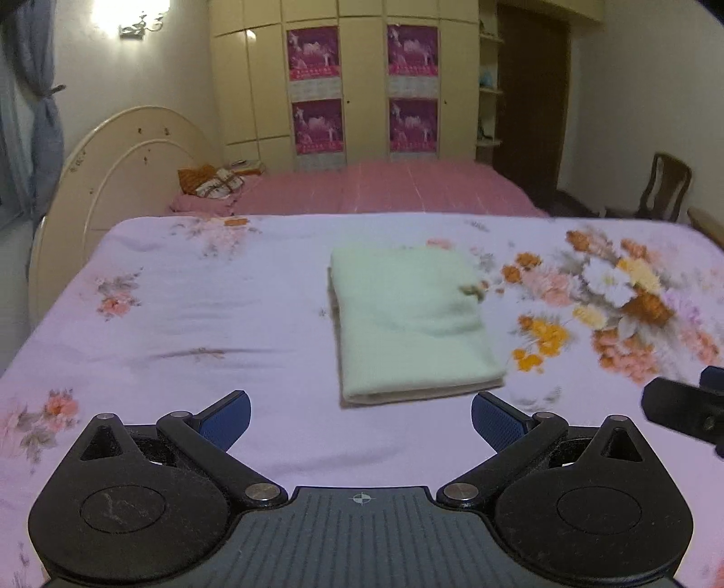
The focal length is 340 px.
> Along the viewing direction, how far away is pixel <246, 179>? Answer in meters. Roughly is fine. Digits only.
2.1
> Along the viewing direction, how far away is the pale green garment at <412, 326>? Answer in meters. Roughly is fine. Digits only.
0.4
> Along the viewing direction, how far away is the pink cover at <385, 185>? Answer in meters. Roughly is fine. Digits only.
1.7
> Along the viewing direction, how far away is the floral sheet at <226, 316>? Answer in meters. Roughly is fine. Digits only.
0.5
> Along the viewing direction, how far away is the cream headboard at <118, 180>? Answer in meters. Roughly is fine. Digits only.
1.1
